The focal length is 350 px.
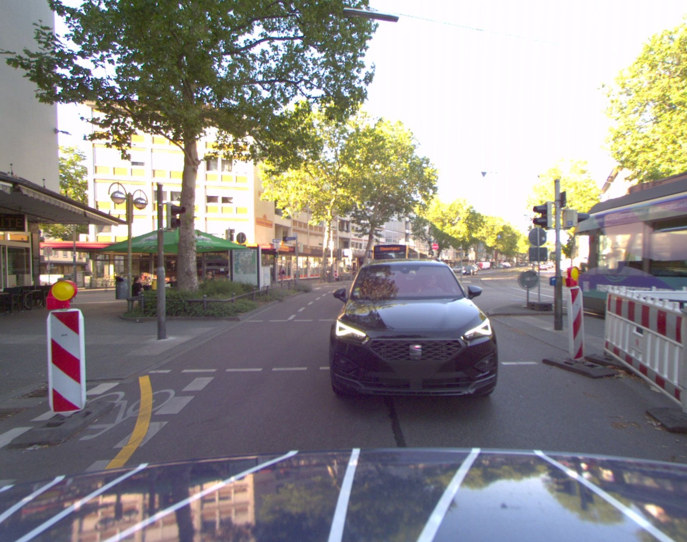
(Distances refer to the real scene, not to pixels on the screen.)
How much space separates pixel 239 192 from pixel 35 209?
20.7 metres

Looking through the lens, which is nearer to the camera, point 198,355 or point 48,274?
point 198,355

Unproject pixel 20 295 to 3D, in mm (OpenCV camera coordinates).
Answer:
(-11054, 826, 12586)

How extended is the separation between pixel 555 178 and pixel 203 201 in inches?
2027

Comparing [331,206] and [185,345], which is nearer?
[185,345]

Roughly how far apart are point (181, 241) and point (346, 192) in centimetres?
1902

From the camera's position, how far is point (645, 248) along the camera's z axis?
774 cm

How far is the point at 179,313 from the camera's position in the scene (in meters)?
10.4

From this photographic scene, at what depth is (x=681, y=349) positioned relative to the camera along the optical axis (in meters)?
3.11

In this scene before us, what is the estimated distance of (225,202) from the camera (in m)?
38.0

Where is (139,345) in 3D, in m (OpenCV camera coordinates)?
(-4.45, 1.62, 7.93)

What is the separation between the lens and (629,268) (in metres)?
8.12

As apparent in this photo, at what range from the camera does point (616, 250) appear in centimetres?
866

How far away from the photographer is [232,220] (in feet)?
105

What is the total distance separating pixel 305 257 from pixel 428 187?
57.8ft

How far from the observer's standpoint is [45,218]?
1456 cm

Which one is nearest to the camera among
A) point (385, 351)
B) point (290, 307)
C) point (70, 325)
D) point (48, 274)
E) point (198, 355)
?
point (385, 351)

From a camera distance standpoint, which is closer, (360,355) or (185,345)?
(360,355)

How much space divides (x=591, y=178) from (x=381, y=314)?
209 feet

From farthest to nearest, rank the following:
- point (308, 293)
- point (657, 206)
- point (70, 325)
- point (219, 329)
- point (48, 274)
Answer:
point (48, 274) > point (308, 293) > point (70, 325) > point (219, 329) > point (657, 206)

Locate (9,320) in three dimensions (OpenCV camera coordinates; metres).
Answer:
(-10.38, 1.54, 11.45)

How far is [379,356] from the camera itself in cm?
329

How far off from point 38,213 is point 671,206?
18.8m
